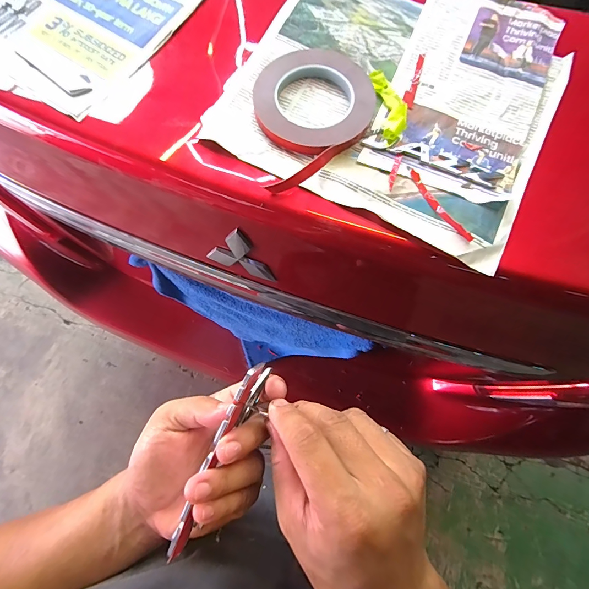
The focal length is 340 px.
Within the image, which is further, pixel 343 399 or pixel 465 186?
pixel 343 399

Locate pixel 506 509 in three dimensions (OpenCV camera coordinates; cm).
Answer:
(78.5, 79.6, 126.5)

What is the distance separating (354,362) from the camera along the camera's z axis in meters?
0.739

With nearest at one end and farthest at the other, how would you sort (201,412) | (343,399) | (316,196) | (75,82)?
1. (201,412)
2. (316,196)
3. (75,82)
4. (343,399)

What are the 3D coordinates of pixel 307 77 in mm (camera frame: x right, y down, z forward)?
(15, -234, 368)

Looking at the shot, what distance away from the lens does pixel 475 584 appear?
3.823ft

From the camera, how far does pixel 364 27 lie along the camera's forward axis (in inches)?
15.39

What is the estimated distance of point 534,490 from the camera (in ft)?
4.290

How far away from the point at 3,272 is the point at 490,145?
192.3 cm

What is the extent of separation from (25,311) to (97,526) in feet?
5.091

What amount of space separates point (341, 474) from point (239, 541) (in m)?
0.157

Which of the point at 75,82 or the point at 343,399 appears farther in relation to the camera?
the point at 343,399

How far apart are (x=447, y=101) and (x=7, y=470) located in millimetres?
1715

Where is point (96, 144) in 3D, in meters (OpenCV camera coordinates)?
(-0.203, -0.154, 0.350)

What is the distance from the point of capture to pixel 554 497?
1.302 meters

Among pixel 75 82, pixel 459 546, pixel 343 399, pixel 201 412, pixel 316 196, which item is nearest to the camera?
pixel 201 412

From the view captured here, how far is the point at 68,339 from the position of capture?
141.5 cm

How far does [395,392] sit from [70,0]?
0.801m

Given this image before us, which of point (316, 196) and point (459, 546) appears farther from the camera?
point (459, 546)

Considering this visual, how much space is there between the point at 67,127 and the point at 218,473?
1.192 ft

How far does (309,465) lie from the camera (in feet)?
0.598

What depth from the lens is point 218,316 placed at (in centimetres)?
67.1

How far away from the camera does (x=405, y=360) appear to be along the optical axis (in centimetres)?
71.8
